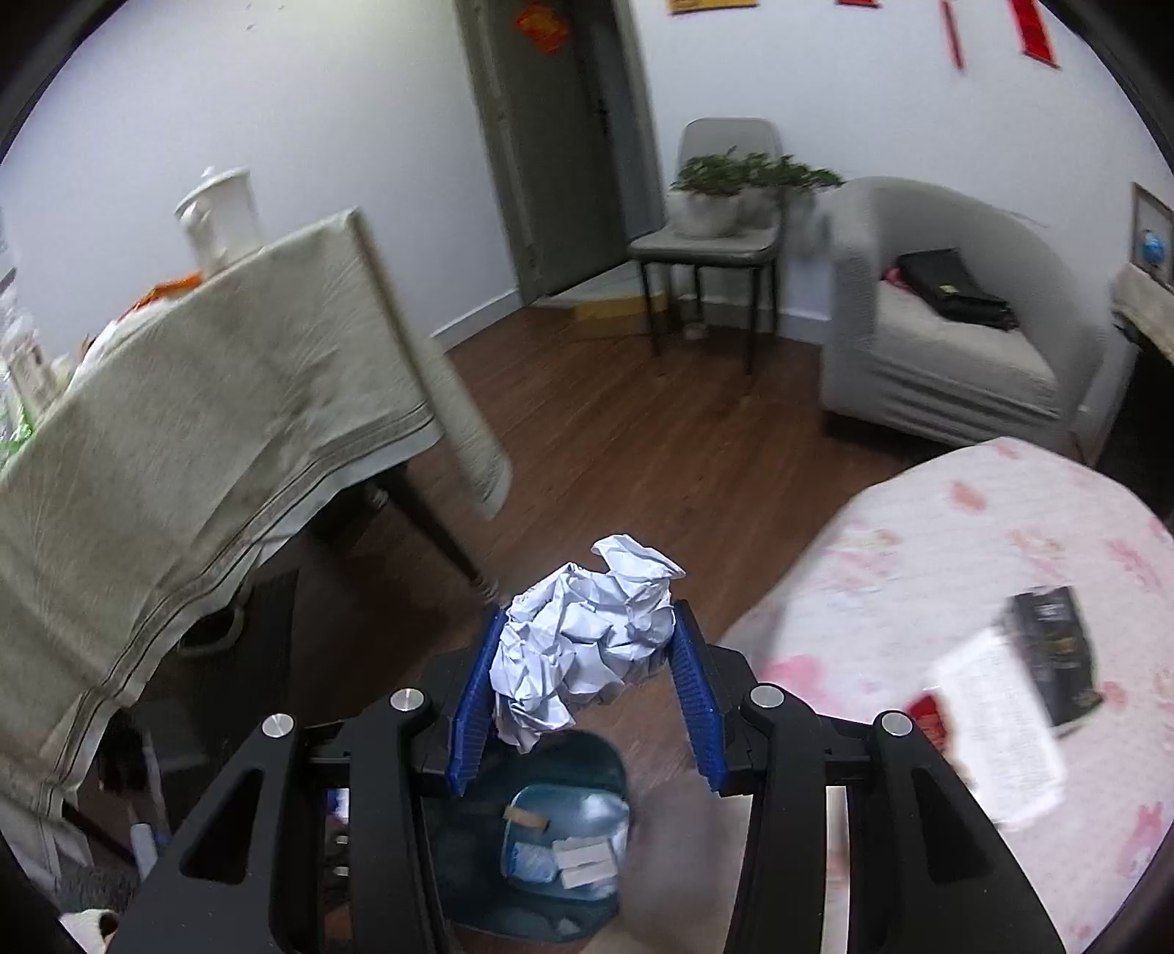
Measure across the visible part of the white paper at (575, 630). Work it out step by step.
Actual size ≈ 3.5 cm
Edges: (541, 580), (618, 693)
Size in the image = √((618 - 541)² + (693 - 580)²) = 137 px
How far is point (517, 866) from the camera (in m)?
0.474
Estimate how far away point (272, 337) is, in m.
0.339
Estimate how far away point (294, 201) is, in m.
1.087
